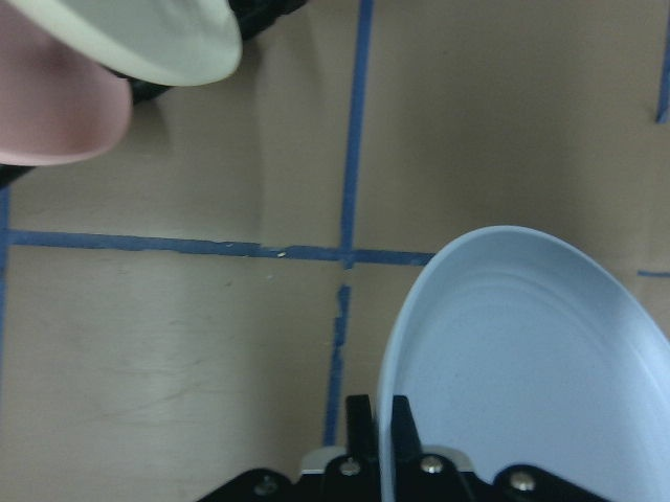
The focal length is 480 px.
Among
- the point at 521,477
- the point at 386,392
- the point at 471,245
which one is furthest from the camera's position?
the point at 471,245

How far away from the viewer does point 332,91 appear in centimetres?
34.5

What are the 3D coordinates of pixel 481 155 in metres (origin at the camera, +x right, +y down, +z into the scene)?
(0.106, -0.071, 0.363)

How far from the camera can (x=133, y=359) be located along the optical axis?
0.342m

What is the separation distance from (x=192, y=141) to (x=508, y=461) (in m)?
0.273

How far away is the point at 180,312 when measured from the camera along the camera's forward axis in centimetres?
34.4

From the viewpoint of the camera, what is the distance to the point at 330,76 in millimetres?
344

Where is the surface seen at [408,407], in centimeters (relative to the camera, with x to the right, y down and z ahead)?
(2.1, 4.8, 14.9)

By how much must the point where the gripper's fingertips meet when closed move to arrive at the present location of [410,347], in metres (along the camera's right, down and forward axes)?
(0.017, -0.019, 0.036)

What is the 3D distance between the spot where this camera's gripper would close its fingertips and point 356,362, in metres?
0.203

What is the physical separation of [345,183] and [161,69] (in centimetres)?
15.5

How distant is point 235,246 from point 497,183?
201 millimetres

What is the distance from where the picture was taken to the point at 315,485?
4.52 inches

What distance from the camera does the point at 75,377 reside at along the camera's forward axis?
0.337 meters

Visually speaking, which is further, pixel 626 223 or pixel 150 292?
pixel 626 223

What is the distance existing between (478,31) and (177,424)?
1.184 feet

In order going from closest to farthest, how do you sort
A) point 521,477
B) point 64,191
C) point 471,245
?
1. point 521,477
2. point 471,245
3. point 64,191

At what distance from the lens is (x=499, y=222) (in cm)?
36.8

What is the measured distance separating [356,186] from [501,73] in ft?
0.454

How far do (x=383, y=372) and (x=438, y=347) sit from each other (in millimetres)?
48

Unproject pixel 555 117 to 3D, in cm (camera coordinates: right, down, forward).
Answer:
(16.4, -10.1, 36.9)

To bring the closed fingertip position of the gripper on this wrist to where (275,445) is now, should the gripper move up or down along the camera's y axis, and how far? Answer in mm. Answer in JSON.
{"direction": "down", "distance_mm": 86}

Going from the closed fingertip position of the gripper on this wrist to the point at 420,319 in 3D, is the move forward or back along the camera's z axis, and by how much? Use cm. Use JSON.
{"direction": "forward", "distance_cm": 3.7}

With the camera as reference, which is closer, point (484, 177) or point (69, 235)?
point (69, 235)

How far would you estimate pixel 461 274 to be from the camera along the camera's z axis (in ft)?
0.682

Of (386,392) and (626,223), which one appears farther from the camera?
(626,223)

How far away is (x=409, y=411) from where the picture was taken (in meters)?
0.147
